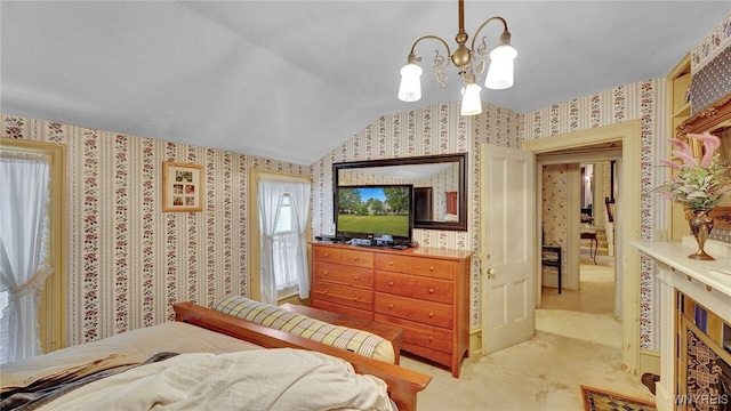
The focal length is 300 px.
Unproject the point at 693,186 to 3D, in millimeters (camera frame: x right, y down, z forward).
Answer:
(1594, -91, 1464)

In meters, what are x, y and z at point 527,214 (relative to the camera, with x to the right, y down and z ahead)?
(1.63, 0.09, 3.04)

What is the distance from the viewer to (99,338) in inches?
85.6

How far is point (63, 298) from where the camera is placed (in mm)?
1997

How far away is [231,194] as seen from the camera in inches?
120

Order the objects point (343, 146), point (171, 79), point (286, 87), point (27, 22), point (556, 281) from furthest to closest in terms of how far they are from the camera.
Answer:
point (556, 281), point (343, 146), point (286, 87), point (171, 79), point (27, 22)

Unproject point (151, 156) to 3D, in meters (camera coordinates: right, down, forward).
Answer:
(-1.74, -0.39, 2.45)

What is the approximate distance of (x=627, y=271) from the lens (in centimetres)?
252

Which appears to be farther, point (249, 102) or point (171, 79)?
point (249, 102)

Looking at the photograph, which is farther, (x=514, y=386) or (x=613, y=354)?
(x=613, y=354)

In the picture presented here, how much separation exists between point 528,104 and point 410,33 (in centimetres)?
171

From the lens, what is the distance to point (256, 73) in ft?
7.20

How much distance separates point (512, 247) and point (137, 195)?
331 cm

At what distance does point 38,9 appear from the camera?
1392 millimetres

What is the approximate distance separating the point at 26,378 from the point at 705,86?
3.61 meters

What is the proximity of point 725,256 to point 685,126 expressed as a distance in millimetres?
915

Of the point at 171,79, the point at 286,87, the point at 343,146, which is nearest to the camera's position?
the point at 171,79

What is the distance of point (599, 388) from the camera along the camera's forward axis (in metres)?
2.27

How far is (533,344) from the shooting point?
2.96m

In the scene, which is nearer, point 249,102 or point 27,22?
point 27,22

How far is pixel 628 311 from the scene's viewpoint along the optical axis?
252 cm

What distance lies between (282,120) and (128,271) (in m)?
1.76

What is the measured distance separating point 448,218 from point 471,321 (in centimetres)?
98
